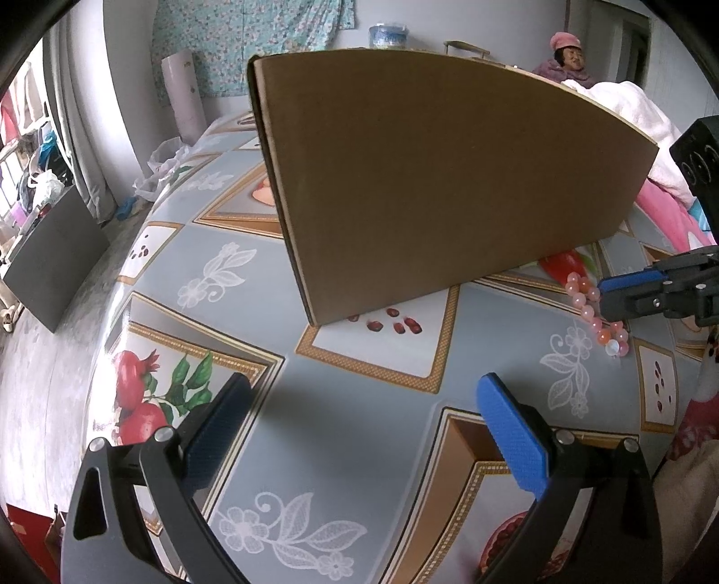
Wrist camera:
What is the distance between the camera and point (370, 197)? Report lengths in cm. approx. 8.2 cm
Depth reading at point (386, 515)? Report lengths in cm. approx. 8.2 cm
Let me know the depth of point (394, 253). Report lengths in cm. approx. 10.7 cm
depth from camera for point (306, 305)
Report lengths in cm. approx. 11.6 cm
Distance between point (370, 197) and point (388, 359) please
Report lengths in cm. approx. 7.2 cm
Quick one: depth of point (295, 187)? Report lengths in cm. approx. 7.1 cm
